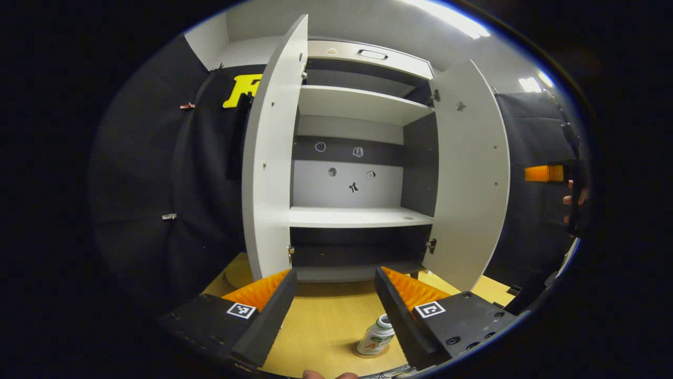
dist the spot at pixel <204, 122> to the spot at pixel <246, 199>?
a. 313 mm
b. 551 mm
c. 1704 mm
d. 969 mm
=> d
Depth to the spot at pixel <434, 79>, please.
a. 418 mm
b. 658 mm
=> a
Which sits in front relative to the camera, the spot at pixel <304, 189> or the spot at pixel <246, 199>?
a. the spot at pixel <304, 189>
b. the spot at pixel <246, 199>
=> b
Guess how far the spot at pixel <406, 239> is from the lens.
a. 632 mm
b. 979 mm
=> a
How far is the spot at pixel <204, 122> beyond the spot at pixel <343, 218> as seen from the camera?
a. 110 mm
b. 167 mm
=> b
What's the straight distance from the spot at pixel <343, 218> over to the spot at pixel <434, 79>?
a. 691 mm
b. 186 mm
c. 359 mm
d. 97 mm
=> a
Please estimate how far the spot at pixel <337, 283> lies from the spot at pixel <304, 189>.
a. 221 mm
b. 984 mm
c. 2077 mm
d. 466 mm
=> d
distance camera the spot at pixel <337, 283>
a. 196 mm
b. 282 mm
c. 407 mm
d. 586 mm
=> d
